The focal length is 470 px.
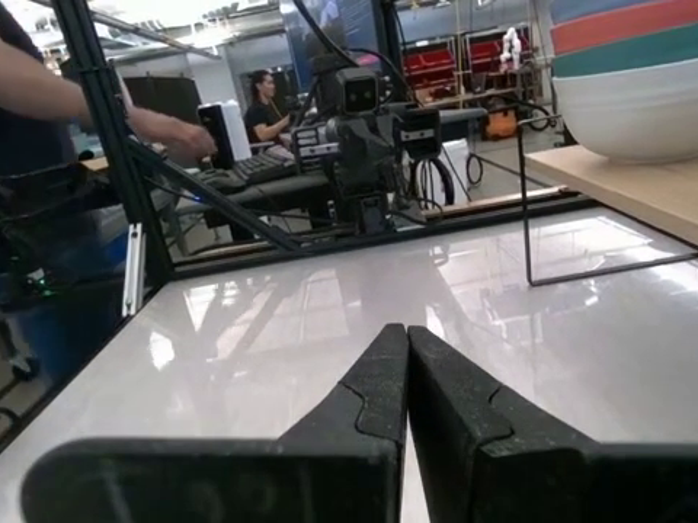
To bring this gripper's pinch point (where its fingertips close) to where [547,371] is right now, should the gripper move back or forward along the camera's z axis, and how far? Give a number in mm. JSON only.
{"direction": "forward", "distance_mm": 285}

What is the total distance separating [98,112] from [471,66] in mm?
4294

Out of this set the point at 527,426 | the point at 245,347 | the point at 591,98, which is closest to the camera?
the point at 527,426

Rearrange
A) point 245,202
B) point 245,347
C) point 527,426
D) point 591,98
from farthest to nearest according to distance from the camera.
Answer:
point 245,202
point 245,347
point 591,98
point 527,426

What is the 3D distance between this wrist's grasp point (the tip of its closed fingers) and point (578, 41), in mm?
331

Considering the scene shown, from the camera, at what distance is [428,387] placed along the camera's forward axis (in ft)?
0.26

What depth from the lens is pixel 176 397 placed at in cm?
47.6

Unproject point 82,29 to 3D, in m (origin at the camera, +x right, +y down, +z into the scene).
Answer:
(-0.383, -0.333, 0.679)

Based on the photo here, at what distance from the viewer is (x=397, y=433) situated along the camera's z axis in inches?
2.40

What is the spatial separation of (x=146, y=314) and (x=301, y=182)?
0.62 meters

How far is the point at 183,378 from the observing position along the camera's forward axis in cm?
51.0

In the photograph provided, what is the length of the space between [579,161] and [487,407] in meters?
0.39

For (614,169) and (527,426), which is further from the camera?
(614,169)

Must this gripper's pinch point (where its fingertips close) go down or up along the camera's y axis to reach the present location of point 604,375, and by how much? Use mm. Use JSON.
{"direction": "down", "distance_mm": 73}

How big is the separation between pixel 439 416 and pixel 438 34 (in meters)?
4.81

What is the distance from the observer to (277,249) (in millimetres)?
824

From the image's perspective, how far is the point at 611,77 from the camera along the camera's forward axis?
0.32 metres

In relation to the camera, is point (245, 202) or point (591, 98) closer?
point (591, 98)

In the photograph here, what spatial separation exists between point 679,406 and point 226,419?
362 millimetres

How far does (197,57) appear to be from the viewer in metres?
4.30

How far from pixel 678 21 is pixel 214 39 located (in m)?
4.65

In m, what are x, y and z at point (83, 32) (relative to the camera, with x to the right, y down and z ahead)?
(-0.382, -0.330, 0.680)

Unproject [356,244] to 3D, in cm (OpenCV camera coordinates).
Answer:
(1.4, -2.8, 78.7)

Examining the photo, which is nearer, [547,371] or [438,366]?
[438,366]

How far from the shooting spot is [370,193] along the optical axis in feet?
2.52

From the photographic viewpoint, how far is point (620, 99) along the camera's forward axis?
327mm

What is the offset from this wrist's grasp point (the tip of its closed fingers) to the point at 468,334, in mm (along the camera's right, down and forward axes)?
(109, 56, 367)
